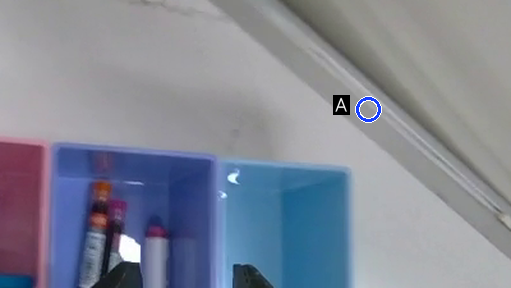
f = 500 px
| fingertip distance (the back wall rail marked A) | 27 centimetres. |
